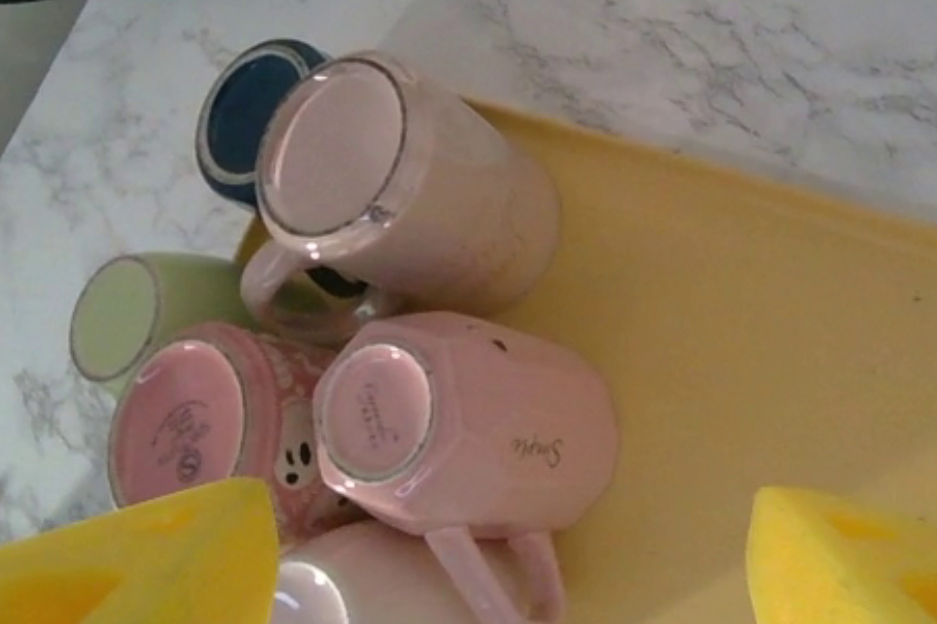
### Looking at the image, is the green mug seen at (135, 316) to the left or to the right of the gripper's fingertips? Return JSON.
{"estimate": "left"}

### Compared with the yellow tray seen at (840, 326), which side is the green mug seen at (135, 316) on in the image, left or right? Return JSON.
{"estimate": "left"}

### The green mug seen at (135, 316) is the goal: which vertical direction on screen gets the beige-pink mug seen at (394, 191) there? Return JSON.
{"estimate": "down"}

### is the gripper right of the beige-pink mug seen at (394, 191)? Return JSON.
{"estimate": true}

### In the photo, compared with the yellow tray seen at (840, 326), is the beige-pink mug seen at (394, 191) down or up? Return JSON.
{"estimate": "up"}

